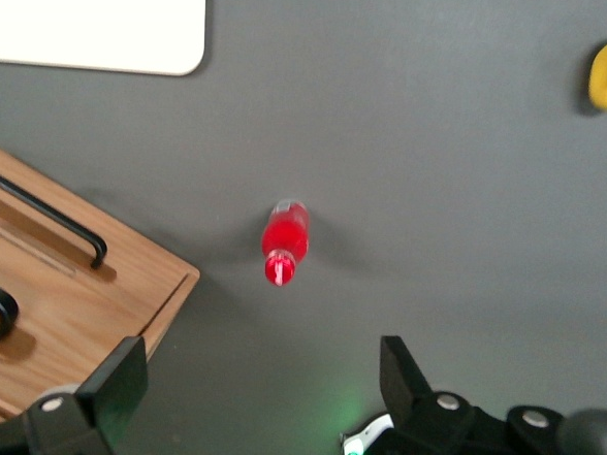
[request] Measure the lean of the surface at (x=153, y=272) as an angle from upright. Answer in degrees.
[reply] Roughly 0°
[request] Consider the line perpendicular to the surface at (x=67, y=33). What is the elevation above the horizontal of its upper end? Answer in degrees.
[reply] Roughly 90°
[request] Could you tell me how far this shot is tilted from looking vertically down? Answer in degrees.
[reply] Roughly 18°
